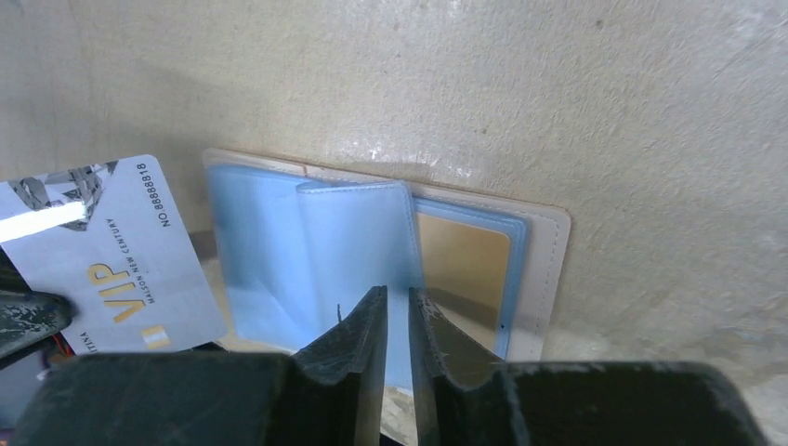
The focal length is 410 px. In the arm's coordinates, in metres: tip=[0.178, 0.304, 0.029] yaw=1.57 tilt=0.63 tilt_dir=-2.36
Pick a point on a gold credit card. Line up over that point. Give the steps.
Gold credit card: at (464, 248)
Where the gripper would land: (410, 285)
Offset right in the picture ≈ 0.019 m
Offset up in the picture ≈ 0.018 m
Picture right, in the arm's axes = (cos(yaw), sin(yaw)) = (cos(1.57), sin(1.57)) = (0.001, 1.000)
Picture up, in the arm's axes = (-sin(yaw), cos(yaw)) = (-1.000, 0.001)
Move = offset right × picture right + offset up × picture up = 0.019 × (0.001, 1.000) + 0.018 × (-1.000, 0.001) = (-0.018, 0.019) m
Goal = tip + move = (0.178, 0.304) + (-0.018, 0.019) = (0.160, 0.323) m
Distance to move = √((-0.018)² + 0.019²) = 0.026 m
Lined up before moving (within 0.02 m)? 0.026 ≥ 0.02, so no
